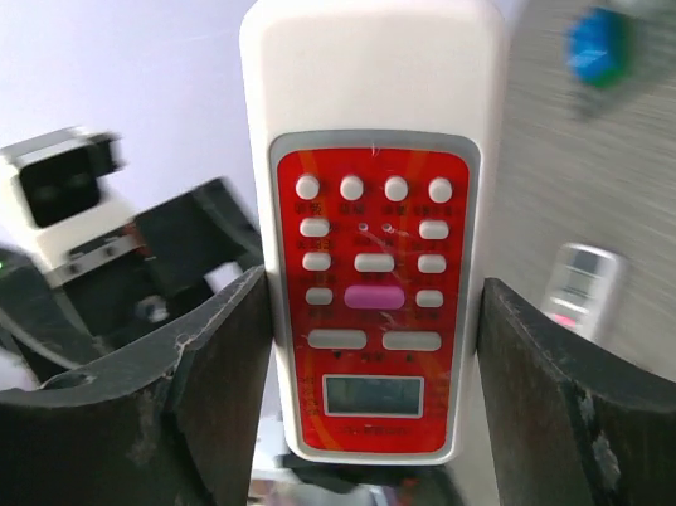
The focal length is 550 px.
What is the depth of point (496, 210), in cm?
60.2
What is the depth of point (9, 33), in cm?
62.5
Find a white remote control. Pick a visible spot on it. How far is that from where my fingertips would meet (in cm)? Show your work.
Where the fingertips would meet: pixel (375, 282), depth ~ 14.9 cm
White remote control: pixel (374, 61), depth ~ 10.8 cm
Forward = object depth - fingertip depth = 10.8 - 14.9 = -4.1 cm
Right of the fingertips ~ 0.1 cm
Down from the fingertips ~ -4.8 cm
Distance = sqrt(forward**2 + right**2 + down**2) = sqrt((-4.1)**2 + 0.1**2 + (-4.8)**2) = 6.3 cm
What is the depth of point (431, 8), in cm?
10.5
